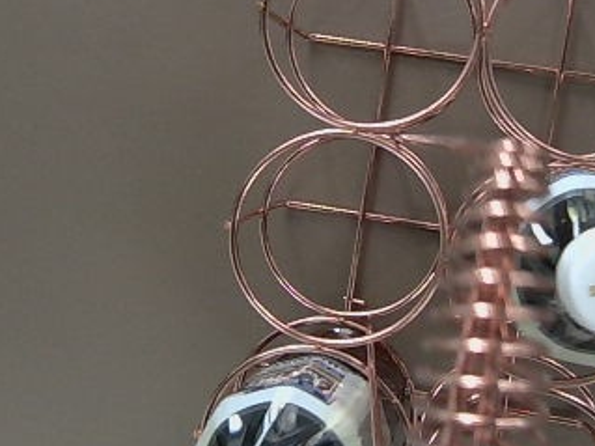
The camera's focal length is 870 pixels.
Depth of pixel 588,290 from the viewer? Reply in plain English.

Pixel 588,290 lies at roughly 25.6 cm from the camera.

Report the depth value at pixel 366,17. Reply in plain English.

The estimated depth of pixel 366,17 from the camera is 44.6 cm.

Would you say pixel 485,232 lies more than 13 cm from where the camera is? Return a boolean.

True

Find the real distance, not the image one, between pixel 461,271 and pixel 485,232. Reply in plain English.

From pixel 461,271 to pixel 485,232 it is 1.6 cm.

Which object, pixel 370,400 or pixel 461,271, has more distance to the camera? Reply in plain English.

Measured from the camera, the farther of pixel 370,400 and pixel 461,271 is pixel 370,400.

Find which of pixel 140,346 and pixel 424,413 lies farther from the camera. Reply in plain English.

As for pixel 140,346 and pixel 424,413, the farther away is pixel 140,346.

